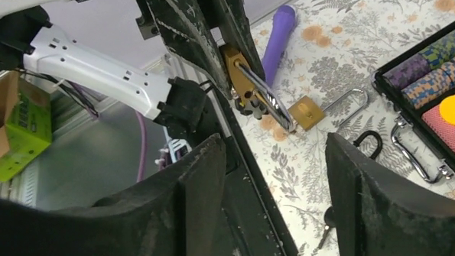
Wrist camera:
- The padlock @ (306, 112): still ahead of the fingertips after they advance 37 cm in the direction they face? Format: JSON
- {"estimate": false}
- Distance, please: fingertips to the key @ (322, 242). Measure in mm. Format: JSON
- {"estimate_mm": 377}
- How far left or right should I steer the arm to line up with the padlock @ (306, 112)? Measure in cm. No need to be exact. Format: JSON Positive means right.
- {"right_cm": 5}
